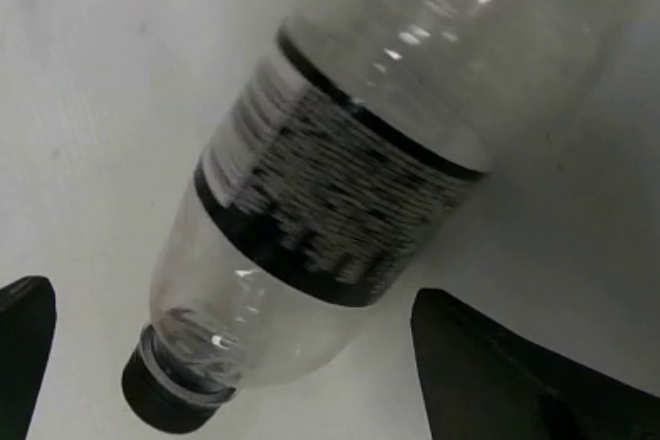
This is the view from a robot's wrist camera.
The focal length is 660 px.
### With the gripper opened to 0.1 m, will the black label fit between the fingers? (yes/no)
Yes

